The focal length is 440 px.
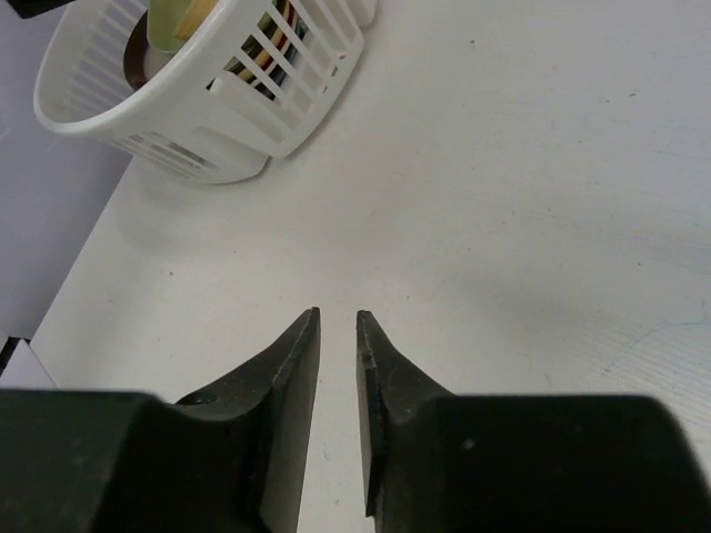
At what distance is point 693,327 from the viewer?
0.782ft

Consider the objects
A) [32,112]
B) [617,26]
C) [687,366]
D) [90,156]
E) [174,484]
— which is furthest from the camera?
[90,156]

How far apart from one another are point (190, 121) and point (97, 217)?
1.423 ft

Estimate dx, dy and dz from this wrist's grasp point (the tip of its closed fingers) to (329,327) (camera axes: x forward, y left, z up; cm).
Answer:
(22.1, 1.6, -2.9)

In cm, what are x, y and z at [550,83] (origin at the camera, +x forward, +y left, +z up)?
(33.6, -15.2, 14.8)

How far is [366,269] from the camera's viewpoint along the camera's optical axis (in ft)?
1.217

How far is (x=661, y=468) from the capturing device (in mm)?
31

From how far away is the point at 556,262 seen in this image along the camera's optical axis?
0.289 m

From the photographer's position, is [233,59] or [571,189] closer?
[571,189]

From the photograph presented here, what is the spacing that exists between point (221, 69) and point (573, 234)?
29.4 centimetres

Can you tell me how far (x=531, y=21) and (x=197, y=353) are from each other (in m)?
0.440

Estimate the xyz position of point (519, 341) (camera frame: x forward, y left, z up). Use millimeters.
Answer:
(285, -108, -45)

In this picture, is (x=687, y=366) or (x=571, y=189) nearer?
(x=687, y=366)

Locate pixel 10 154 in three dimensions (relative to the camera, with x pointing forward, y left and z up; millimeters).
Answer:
(605, 485, 167)

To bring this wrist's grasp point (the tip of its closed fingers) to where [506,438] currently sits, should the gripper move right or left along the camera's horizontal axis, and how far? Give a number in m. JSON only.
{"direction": "right", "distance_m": 0.017}

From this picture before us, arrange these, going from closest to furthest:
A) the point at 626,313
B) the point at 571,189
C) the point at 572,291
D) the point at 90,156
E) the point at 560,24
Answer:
1. the point at 626,313
2. the point at 572,291
3. the point at 571,189
4. the point at 560,24
5. the point at 90,156

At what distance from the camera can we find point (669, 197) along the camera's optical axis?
10.47 inches

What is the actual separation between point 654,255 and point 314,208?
0.282 m

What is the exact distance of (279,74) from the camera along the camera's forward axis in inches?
15.61

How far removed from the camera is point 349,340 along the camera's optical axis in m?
0.355

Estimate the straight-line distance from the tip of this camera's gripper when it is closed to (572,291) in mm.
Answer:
194

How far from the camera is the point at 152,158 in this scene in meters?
0.463

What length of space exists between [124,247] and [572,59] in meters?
0.573

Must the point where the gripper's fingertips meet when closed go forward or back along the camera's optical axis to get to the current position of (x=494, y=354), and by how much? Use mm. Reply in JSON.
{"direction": "forward", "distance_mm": 141}

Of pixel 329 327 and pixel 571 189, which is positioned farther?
pixel 329 327

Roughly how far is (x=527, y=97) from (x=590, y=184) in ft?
0.316

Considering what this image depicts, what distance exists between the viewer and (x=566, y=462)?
0.031 m
